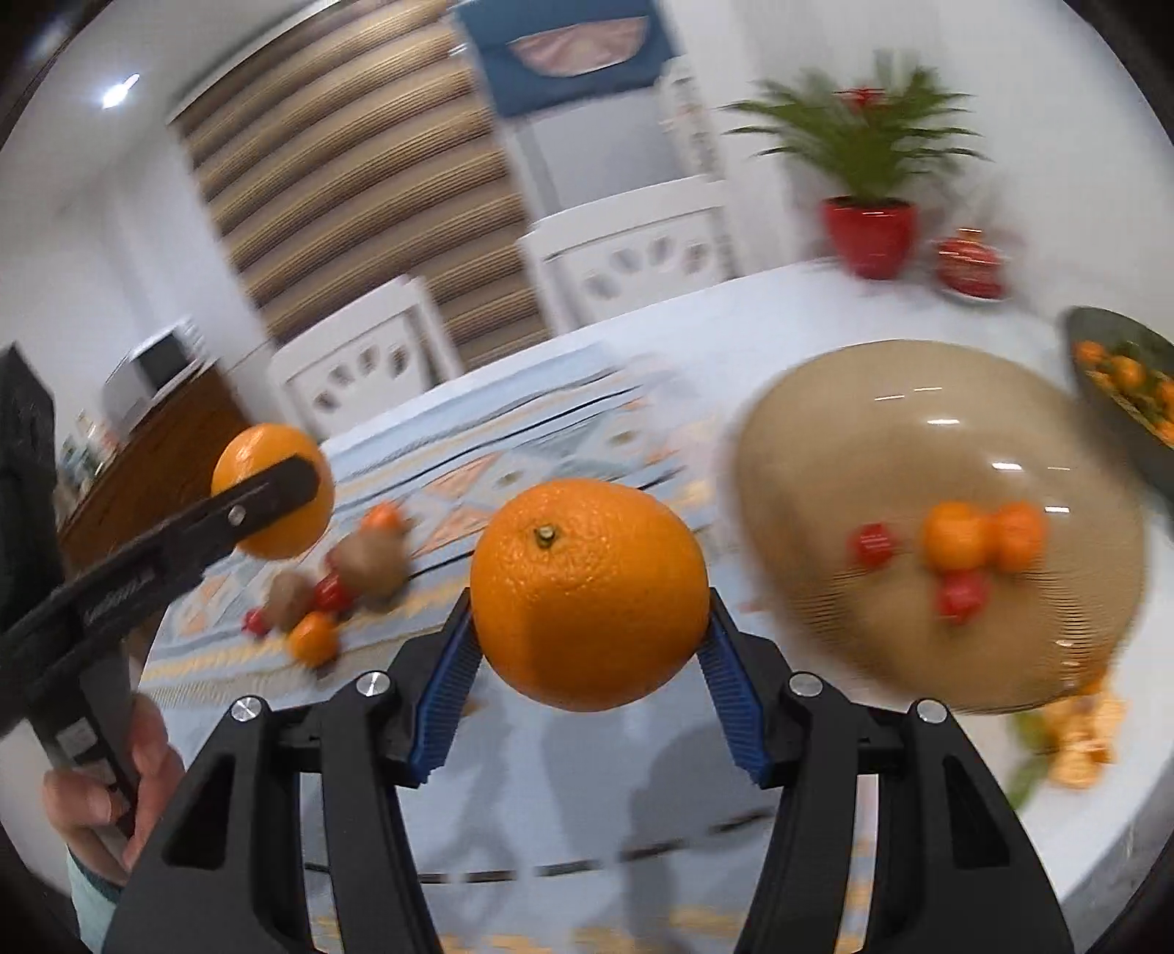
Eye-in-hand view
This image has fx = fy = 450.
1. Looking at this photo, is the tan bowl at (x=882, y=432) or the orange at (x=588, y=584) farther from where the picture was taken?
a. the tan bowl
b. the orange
a
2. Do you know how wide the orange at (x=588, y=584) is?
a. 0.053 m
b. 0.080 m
a
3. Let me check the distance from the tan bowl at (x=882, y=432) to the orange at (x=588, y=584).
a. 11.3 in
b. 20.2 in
a
